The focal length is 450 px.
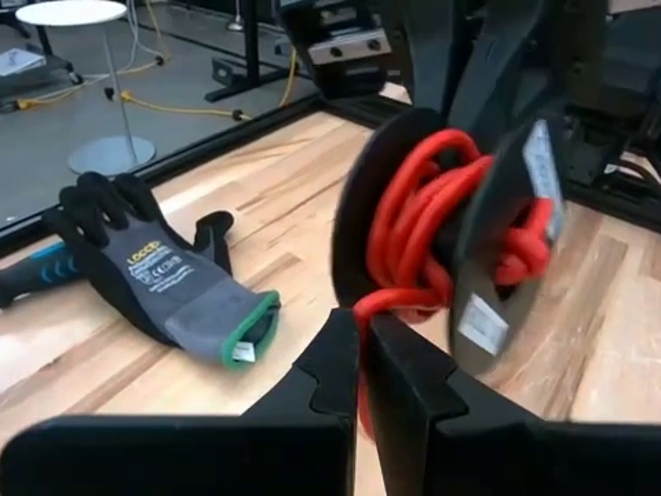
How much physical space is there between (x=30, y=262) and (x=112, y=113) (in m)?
2.578

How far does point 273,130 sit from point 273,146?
0.156 ft

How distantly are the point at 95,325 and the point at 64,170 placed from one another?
2065 millimetres

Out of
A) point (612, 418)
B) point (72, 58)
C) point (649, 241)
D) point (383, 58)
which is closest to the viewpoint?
point (383, 58)

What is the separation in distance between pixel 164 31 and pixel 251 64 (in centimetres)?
152.5

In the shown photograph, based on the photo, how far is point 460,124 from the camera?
0.443 feet

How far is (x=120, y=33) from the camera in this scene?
3.724 meters

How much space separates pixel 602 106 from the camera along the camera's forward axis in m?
0.444

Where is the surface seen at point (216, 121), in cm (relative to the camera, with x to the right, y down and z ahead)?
(-65.6, -72.4, 253.7)

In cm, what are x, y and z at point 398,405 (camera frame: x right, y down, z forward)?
(1.1, 2.5, 7.1)

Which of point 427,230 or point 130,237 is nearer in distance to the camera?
point 427,230

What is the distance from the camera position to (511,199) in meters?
0.100

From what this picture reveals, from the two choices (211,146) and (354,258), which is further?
(211,146)

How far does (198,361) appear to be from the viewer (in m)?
0.316

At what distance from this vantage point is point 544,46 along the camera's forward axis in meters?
0.152

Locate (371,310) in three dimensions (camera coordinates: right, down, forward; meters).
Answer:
(0.009, 0.014, 0.100)

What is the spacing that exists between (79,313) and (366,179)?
0.319 m

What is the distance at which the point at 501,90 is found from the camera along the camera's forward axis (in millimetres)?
139

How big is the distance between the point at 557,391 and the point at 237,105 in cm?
268.9

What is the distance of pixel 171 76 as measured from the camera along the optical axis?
3.062 meters

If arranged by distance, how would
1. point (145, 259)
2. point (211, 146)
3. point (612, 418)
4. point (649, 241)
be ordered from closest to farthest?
point (612, 418) < point (145, 259) < point (649, 241) < point (211, 146)

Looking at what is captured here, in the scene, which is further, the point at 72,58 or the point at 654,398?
the point at 72,58

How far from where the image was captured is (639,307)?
38.9 centimetres
